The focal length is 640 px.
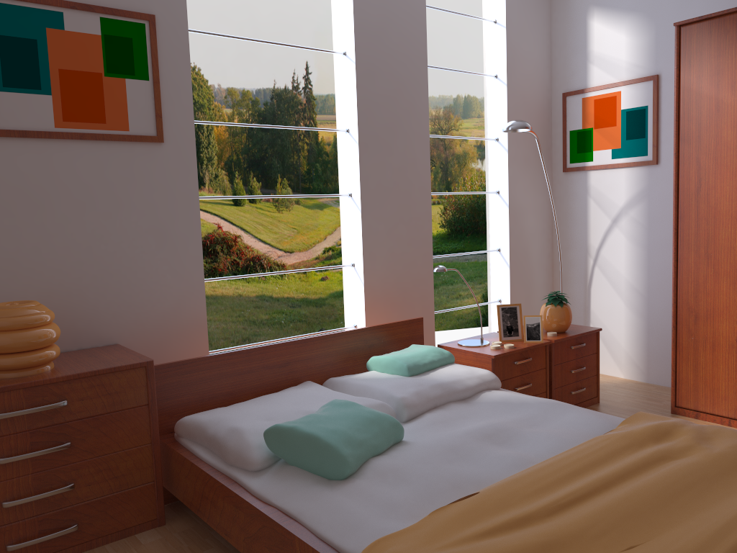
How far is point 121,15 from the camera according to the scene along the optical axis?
2537 mm

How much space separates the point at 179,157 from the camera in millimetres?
2729

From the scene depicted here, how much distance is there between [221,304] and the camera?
5.14 meters

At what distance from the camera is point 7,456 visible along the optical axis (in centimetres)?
202

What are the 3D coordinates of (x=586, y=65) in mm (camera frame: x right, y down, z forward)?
(1393, -1343, 4071)

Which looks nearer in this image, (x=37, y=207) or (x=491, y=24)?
(x=37, y=207)

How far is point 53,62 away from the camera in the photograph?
7.88 feet

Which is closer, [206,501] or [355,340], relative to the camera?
[206,501]

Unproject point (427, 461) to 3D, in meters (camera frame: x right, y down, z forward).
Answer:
(0.19, 0.59, 2.03)

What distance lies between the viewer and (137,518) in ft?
7.52

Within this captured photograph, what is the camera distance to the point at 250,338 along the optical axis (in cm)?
530

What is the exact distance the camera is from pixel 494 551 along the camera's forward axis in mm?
1445

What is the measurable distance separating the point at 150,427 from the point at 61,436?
296 millimetres

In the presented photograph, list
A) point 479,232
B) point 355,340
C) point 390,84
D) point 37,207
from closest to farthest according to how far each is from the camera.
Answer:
point 37,207 → point 355,340 → point 390,84 → point 479,232

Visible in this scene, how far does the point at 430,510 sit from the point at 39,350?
1393 mm

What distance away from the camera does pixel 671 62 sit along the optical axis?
12.0ft

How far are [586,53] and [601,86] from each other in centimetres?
26

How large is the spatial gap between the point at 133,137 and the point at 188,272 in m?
0.60

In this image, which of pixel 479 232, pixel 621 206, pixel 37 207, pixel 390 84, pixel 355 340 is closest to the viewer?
pixel 37 207

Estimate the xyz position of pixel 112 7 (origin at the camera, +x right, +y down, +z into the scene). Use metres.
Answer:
(-1.01, -1.06, 2.53)

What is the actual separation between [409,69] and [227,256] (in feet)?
7.70

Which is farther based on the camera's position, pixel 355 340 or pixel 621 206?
pixel 621 206

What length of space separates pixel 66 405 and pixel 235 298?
3094 millimetres
